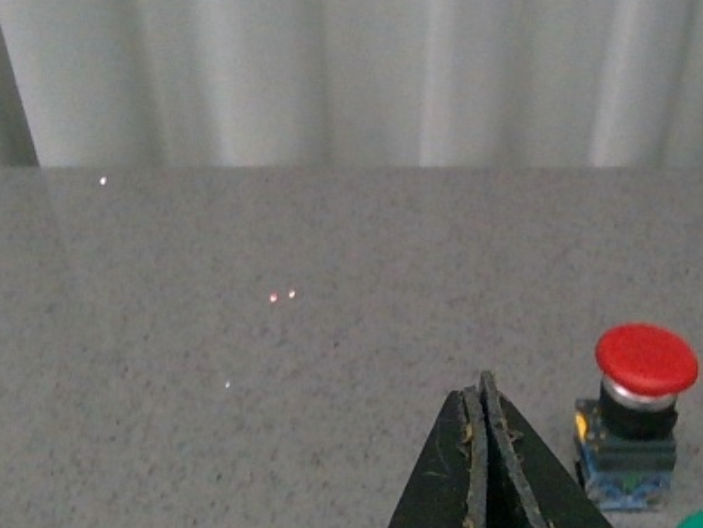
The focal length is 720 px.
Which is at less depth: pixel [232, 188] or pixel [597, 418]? Pixel [597, 418].
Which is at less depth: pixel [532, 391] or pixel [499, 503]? Pixel [499, 503].
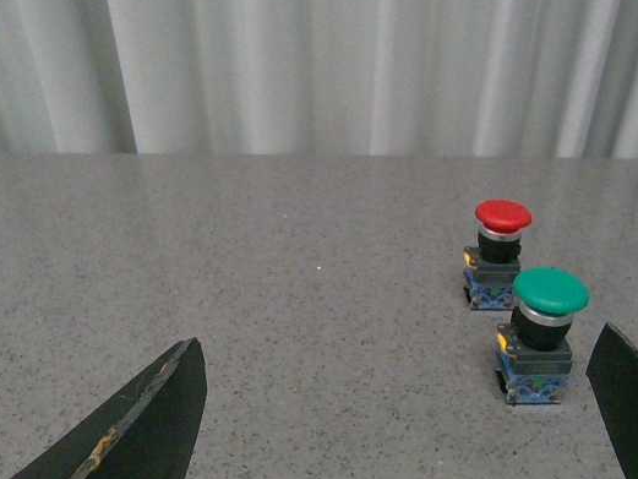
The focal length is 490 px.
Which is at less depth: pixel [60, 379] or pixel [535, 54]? Pixel [60, 379].
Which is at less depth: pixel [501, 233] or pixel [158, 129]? Pixel [501, 233].
